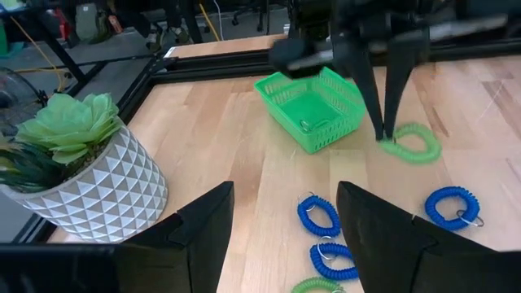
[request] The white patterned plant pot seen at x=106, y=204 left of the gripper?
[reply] Yes.
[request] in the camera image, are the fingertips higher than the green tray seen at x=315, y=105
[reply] No.
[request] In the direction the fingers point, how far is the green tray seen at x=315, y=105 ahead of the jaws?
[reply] About 35 centimeters.
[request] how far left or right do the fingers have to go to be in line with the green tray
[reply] Right 8 centimeters.
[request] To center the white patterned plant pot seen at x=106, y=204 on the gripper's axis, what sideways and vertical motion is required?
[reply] Left 18 centimeters, down 10 centimeters.
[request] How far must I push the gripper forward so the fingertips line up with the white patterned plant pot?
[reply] About 15 centimeters.
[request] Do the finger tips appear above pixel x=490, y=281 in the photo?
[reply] Yes.
